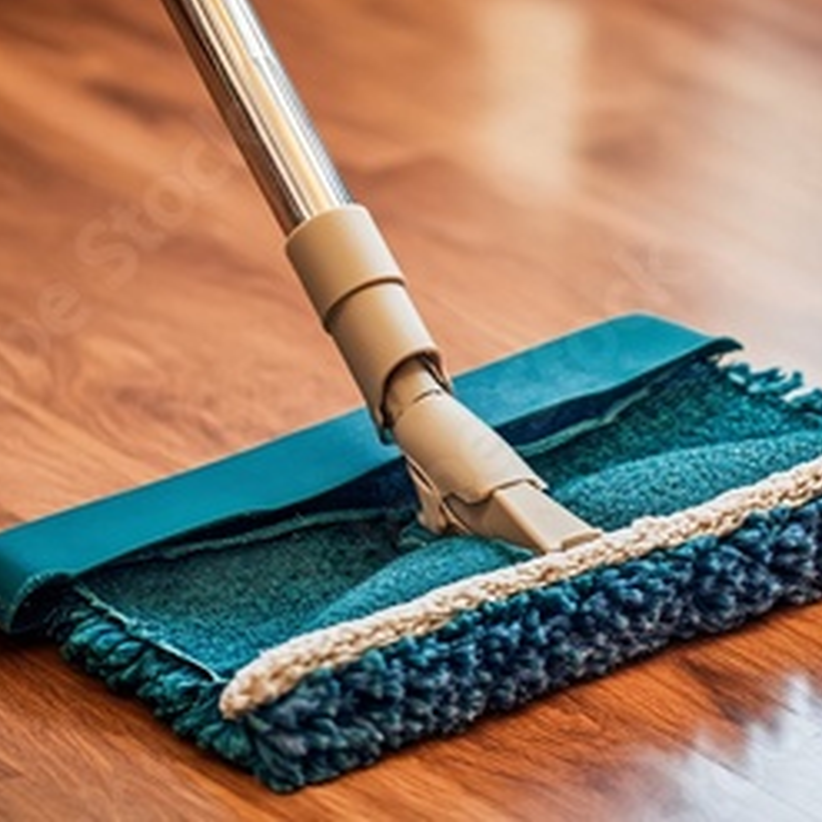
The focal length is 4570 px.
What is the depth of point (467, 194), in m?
2.177
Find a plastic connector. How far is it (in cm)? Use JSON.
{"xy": [420, 391], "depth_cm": 176.6}
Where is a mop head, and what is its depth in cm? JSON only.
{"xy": [474, 627], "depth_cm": 165.2}
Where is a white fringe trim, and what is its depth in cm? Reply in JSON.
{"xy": [574, 560], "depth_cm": 168.3}
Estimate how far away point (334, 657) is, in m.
1.614
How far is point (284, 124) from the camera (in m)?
1.794
